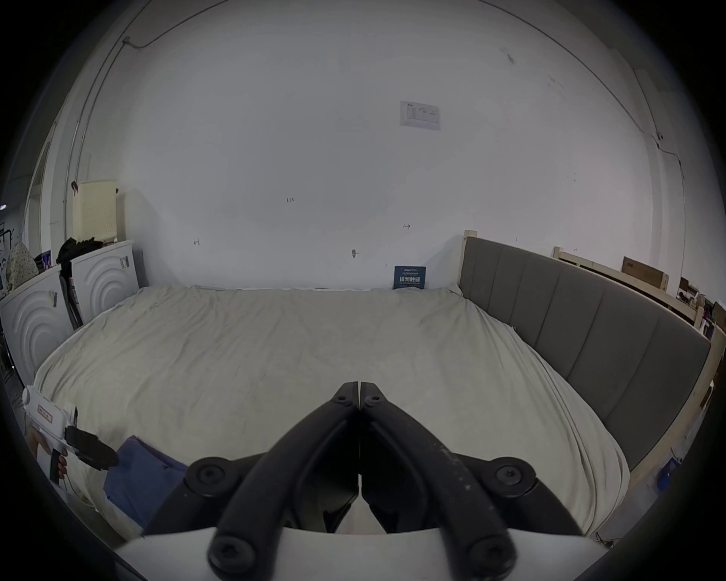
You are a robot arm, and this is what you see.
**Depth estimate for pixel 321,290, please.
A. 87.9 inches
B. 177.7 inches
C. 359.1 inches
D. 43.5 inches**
D

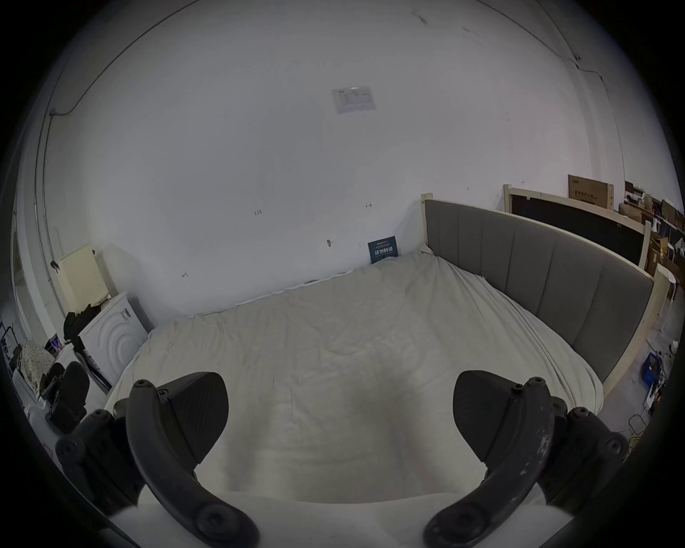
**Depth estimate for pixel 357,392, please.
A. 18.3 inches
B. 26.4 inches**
A

